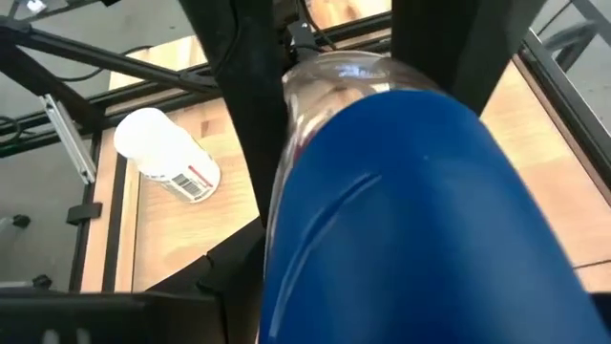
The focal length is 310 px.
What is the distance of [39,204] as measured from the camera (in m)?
1.58

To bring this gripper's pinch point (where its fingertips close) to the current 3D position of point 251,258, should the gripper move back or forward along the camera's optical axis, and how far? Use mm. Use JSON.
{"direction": "back", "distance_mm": 30}

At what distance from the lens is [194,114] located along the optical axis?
0.54 metres

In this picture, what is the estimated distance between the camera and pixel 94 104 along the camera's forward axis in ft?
1.80

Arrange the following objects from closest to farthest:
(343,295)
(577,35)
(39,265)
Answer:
(343,295) → (577,35) → (39,265)

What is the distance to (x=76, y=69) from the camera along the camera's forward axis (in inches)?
19.50

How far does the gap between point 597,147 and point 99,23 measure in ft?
8.83

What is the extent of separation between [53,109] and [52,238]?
53.06 inches

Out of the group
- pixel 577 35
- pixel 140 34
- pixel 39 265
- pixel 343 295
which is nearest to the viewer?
pixel 343 295

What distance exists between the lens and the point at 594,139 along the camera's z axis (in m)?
0.25

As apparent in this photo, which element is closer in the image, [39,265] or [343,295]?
[343,295]

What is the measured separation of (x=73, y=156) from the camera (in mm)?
513

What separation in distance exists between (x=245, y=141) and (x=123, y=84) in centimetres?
63.2

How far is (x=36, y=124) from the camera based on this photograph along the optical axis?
0.59 m

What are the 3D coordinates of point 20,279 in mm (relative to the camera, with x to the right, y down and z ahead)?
(-1306, 485, 1419)

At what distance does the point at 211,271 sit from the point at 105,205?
53.0 centimetres

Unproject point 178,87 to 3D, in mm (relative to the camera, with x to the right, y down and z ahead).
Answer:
(-204, -142, 505)

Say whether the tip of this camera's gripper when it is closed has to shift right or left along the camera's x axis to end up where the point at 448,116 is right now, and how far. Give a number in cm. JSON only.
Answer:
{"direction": "right", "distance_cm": 1.7}

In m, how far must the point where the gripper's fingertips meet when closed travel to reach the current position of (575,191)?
0.24

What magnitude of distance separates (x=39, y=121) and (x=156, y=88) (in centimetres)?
24.1

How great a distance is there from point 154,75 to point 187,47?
0.17m

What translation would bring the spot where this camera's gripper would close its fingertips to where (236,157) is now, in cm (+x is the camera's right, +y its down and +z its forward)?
(-7.8, -3.6, 20.4)

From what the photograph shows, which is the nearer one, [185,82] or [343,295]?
[343,295]

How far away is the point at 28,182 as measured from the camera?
1.67 metres

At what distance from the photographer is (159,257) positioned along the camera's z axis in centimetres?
28.4

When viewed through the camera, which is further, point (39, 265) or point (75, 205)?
point (39, 265)

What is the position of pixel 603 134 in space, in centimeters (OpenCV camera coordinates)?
(24.4, -3.3, 24.8)
